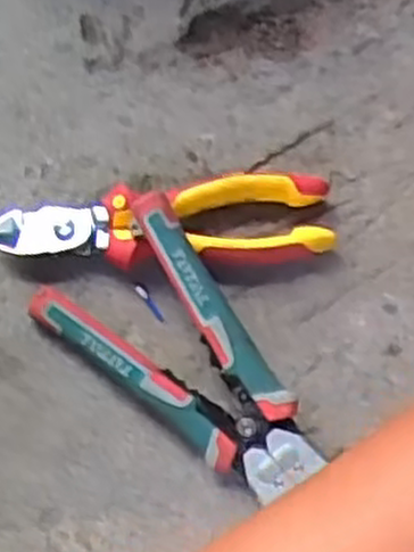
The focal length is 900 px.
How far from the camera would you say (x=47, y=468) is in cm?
51.7

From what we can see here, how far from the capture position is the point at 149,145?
23.29 inches

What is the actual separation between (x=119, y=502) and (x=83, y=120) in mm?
246

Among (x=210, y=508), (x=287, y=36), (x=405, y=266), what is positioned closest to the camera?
(x=210, y=508)

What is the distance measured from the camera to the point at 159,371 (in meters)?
0.520

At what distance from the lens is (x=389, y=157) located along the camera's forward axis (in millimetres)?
606

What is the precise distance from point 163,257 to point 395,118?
194 millimetres

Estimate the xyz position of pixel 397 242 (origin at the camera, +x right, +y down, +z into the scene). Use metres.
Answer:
(0.120, -0.020, 0.586)

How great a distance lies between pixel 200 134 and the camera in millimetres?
596

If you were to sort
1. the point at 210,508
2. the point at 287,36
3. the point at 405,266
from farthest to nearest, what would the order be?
the point at 287,36 → the point at 405,266 → the point at 210,508

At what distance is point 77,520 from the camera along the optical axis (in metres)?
0.510

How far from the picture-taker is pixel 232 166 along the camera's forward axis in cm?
58.6

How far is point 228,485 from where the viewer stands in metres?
0.523

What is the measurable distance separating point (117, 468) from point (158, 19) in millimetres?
304

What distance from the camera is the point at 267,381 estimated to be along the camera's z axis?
0.512 meters

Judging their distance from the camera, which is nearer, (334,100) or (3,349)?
(3,349)

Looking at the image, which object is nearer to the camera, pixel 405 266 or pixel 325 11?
pixel 405 266

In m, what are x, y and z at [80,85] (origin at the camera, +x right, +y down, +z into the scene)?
(-0.084, -0.123, 0.596)

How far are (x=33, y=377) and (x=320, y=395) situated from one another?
6.84 inches

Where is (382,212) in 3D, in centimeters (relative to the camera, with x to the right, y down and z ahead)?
(11.2, -4.0, 59.2)

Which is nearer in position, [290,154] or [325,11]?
[290,154]

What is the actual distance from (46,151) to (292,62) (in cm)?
17.8

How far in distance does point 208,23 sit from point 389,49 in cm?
12.3
